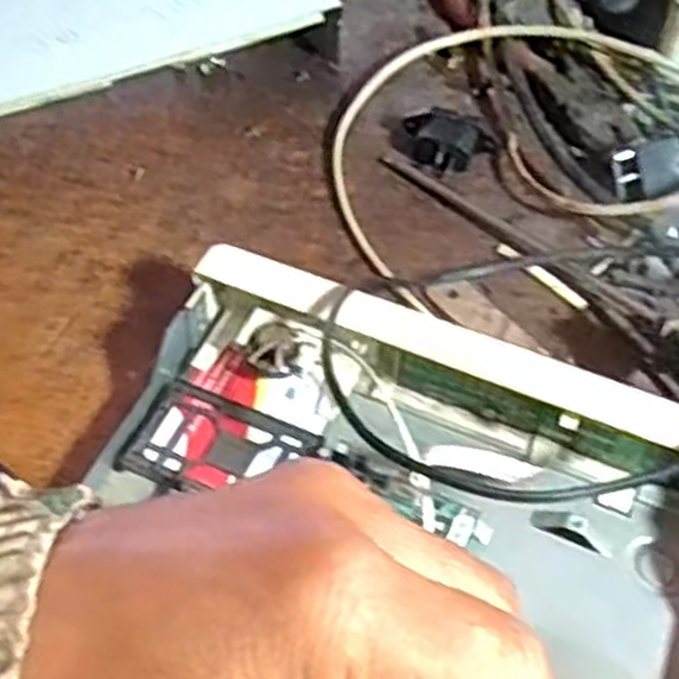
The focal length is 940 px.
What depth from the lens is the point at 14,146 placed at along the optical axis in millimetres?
462

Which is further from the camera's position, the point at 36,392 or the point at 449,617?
the point at 36,392

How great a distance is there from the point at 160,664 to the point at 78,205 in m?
0.307

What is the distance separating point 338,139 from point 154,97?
0.349ft

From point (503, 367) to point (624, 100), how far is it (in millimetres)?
191

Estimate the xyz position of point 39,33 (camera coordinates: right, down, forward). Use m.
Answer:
(-0.149, -0.152, 0.460)

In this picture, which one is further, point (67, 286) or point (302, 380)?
point (67, 286)

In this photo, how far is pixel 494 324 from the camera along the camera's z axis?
15.84 inches

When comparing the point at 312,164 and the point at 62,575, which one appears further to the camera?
the point at 312,164

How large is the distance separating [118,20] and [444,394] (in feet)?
0.875

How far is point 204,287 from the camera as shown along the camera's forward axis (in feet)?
1.212

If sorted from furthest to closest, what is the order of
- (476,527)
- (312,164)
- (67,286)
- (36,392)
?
(312,164), (67,286), (36,392), (476,527)

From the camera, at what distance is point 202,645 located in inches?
6.87

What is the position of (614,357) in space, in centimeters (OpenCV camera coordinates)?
(11.4, 0.8, 39.9)

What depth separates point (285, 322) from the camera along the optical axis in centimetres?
36.1

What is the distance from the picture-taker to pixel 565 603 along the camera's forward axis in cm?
32.9

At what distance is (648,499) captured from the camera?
352 mm

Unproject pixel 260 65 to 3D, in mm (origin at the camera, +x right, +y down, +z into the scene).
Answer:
(-44, -150, 516)

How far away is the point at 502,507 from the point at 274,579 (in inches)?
7.29

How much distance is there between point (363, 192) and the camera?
1.489 feet

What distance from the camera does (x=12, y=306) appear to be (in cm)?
40.2

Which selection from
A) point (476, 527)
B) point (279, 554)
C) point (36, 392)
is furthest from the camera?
point (36, 392)

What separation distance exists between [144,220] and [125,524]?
0.257 m
